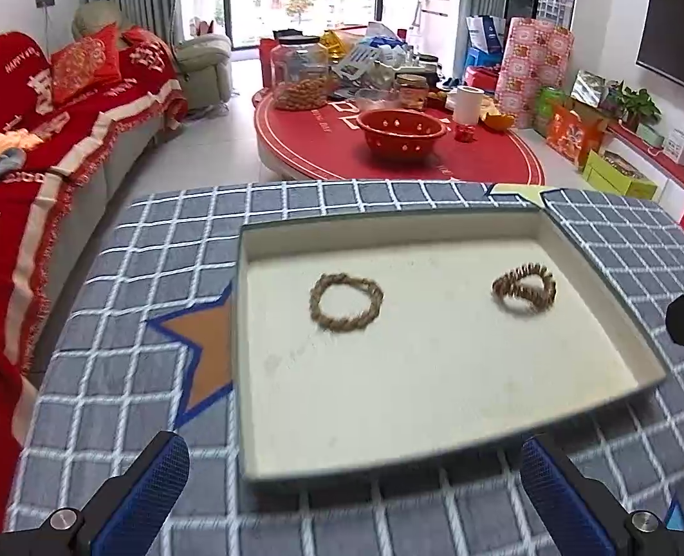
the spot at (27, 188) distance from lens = 757 mm
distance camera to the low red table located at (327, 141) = 854 mm
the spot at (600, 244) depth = 381 mm
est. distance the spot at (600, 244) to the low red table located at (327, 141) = 629 mm
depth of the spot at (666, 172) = 1429 mm
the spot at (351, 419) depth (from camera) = 224 mm
